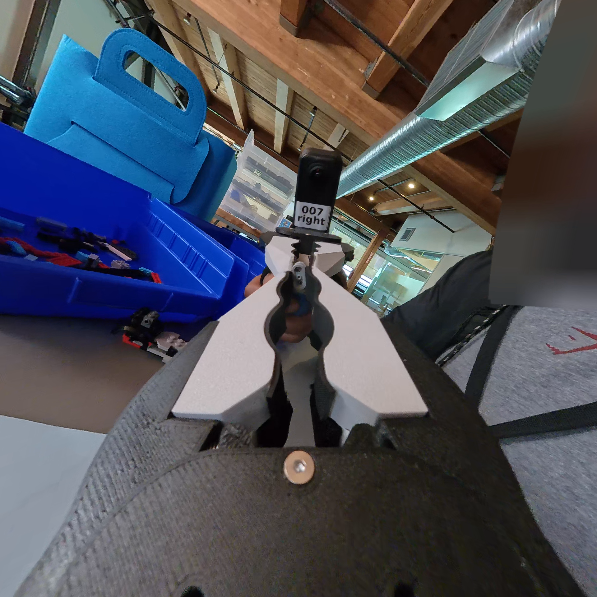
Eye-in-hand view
**please estimate depth for the blue felt bag at (129, 113)
Measure in meters. Number only.**
0.45

**camera to the surface at (310, 81) distance pls
Measure in meters. Number only.**
3.24

**Please report the distance between the lens and the black partial build at (145, 326). Measure in meters. Number only.**
0.23

**How much distance separates the camera from the surface at (137, 301), in meters? Number only.**
0.24

**I want to know how far the blue bin at (193, 258) is from the camera. Measure in meters. Number only.**
0.35

